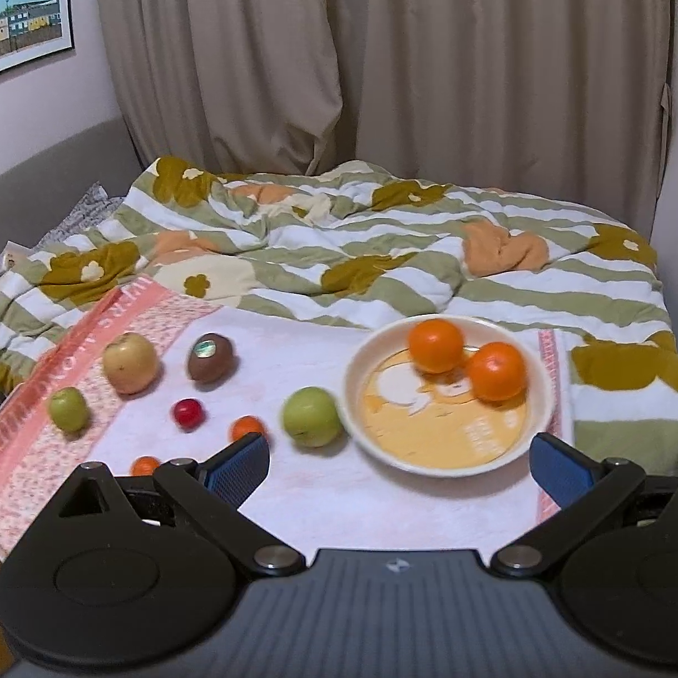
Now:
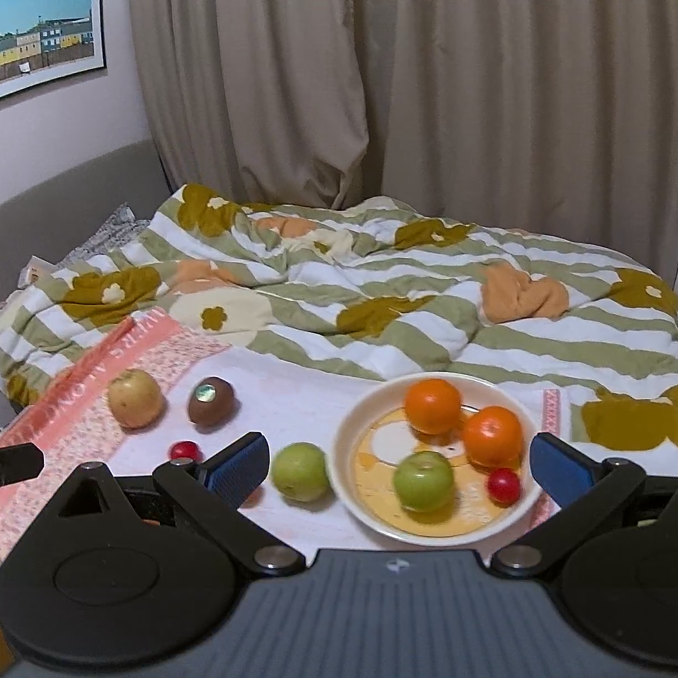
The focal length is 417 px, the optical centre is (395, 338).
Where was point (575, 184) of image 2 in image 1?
[549, 143]
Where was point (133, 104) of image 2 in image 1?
[102, 83]
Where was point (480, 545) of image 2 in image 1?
[496, 476]
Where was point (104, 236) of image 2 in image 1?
[78, 216]
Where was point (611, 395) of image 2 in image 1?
[597, 341]
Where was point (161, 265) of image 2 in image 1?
[139, 238]
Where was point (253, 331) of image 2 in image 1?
[238, 296]
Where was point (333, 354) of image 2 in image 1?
[321, 313]
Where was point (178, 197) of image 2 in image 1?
[152, 170]
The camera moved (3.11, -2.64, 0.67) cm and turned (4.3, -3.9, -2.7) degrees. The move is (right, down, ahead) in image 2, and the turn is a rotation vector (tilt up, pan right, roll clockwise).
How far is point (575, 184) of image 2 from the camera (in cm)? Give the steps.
In image 1: (549, 143)
Lens distortion: too large to triangulate
Depth by eye ≈ 125.6 cm
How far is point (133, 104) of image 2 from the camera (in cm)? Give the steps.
In image 1: (102, 83)
Lens distortion: too large to triangulate
Depth by eye ≈ 136.8 cm
